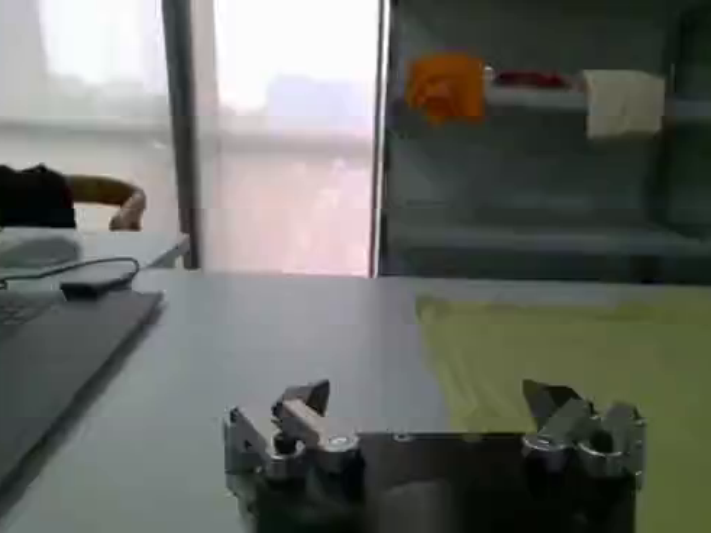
depth of the shirt near (659,377)
Give it in centimeters.
~42.9 cm.
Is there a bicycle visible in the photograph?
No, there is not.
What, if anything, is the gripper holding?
The gripper does not appear to be holding anything.
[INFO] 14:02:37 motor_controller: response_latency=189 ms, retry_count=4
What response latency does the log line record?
The log line records a response latency of 189 ms.
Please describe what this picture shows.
The picture shows a robot gripper above a pale table with a yellow-green cloth on the right and part of a laptop on the left, with windows and shelves holding folded cloths in the background.
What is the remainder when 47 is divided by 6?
The remainder is 5.
